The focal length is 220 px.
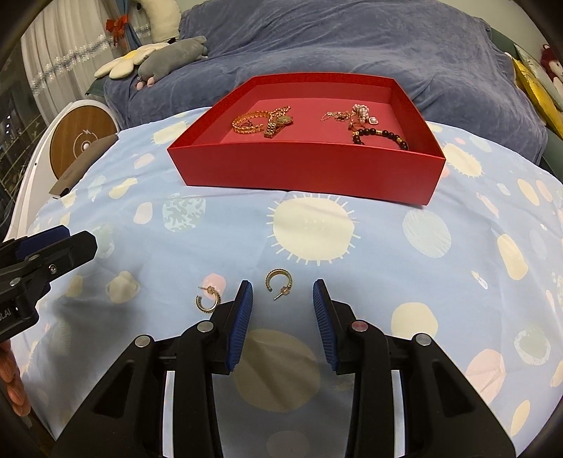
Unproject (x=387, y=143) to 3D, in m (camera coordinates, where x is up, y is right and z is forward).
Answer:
(0.097, 0.121, 0.213)

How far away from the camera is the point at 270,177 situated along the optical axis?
179 millimetres

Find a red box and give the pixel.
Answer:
(310, 169)

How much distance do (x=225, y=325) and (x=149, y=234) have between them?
146 mm

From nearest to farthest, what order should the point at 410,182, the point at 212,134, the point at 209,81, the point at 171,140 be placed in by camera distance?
the point at 410,182 < the point at 212,134 < the point at 171,140 < the point at 209,81

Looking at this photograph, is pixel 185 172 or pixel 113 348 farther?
pixel 185 172

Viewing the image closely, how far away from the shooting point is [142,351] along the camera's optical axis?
5.8 cm

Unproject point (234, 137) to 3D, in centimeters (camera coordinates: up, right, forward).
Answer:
(12.0, -6.2, 26.4)

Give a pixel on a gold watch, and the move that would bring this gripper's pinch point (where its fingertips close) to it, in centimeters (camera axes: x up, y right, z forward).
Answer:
[278, 126], offset (16.9, -0.5, 12.9)

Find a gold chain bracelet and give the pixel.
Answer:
(248, 122)

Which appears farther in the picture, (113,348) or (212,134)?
(212,134)

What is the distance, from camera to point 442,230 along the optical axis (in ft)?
0.47

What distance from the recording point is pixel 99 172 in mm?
292

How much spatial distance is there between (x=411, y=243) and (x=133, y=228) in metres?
0.26

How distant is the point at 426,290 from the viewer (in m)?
0.12

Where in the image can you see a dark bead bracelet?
(384, 133)

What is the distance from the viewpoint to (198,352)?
62 millimetres

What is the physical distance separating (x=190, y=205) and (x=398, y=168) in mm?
174

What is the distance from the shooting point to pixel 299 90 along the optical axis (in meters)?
0.31

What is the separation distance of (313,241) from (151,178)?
218mm

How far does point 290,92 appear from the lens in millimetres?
317
